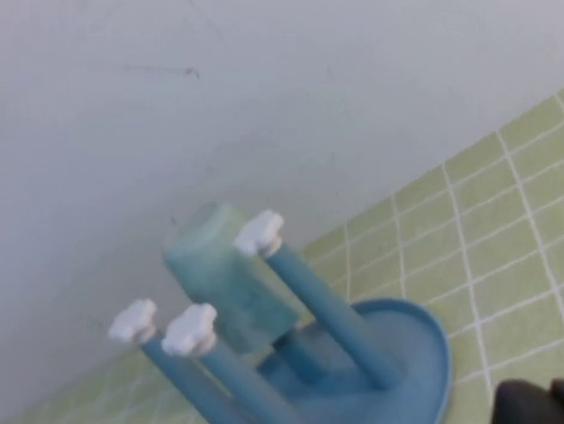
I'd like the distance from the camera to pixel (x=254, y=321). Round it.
I'd estimate 46 centimeters.
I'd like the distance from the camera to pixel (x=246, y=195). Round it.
I'd estimate 65 centimeters.
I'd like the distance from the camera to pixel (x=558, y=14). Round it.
I'd estimate 56 centimeters.
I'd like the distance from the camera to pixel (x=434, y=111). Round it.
I'd estimate 60 centimeters.
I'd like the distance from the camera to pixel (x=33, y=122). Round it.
I'd estimate 61 centimeters.
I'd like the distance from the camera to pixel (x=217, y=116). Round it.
I'd estimate 60 centimeters.
